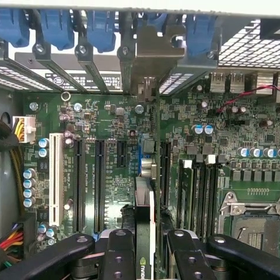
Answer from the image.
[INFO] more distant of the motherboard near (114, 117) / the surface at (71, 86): The motherboard near (114, 117)
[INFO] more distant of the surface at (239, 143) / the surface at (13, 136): The surface at (239, 143)
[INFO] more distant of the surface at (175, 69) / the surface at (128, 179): The surface at (128, 179)
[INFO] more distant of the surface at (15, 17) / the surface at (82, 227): The surface at (82, 227)
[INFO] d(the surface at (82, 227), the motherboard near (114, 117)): 11.2 cm
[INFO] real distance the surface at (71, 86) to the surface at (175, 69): 10.2 cm
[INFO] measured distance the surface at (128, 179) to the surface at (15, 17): 16.3 cm
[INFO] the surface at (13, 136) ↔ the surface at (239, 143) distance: 20.3 cm
